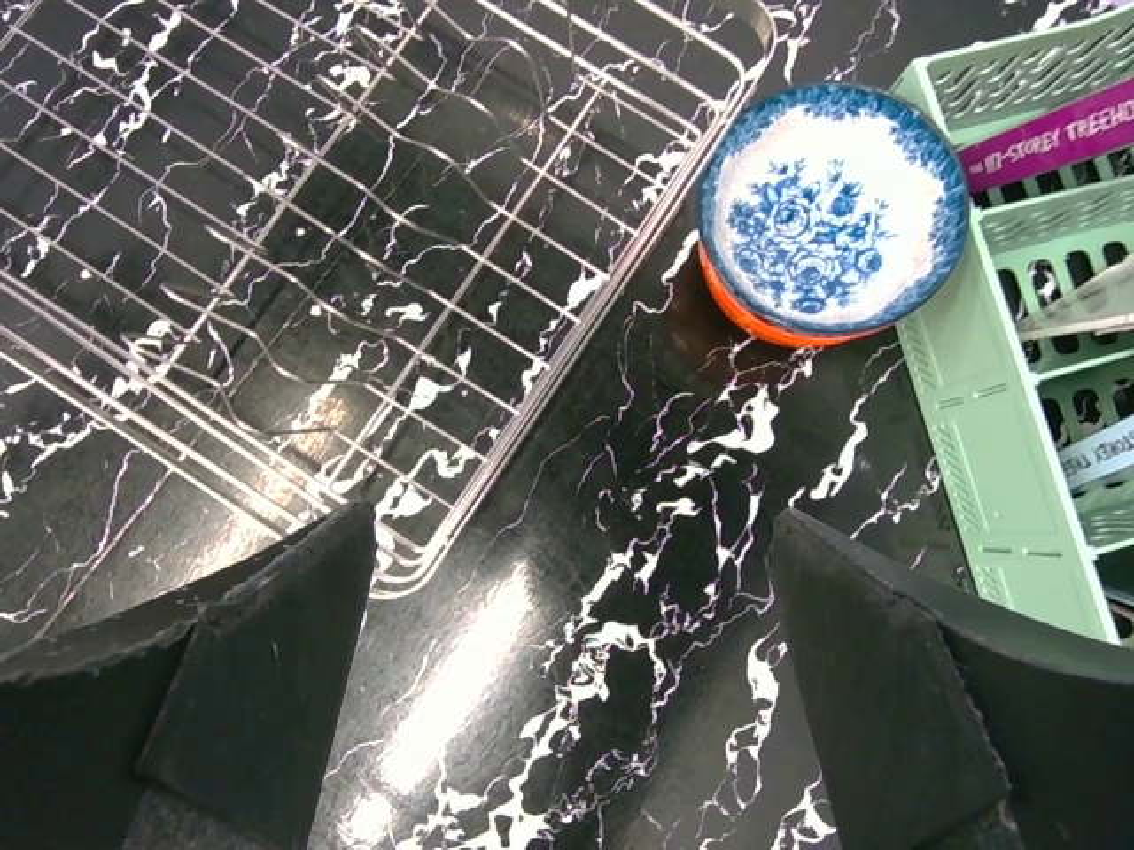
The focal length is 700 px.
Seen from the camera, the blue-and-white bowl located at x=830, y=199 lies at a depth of 0.345 metres.
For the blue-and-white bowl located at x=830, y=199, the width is 0.119 metres.
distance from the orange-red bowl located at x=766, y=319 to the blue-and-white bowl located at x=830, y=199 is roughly 0.082 metres
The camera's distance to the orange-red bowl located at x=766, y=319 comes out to 0.316 metres.
